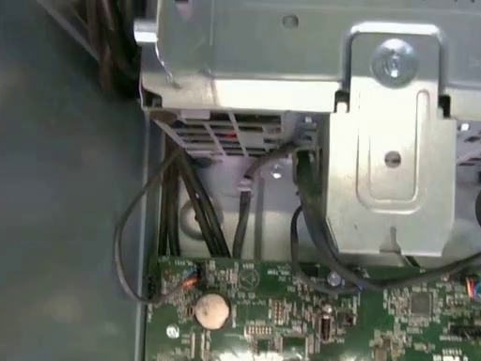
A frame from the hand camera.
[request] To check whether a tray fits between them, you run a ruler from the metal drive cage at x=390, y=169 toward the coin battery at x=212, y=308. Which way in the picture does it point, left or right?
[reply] left
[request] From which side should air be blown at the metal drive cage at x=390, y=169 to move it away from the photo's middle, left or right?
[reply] left
